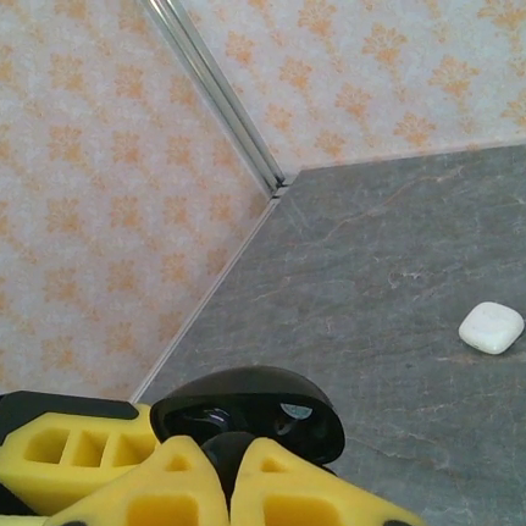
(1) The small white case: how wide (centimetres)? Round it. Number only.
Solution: 4
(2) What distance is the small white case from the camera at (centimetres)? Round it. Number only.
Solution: 41
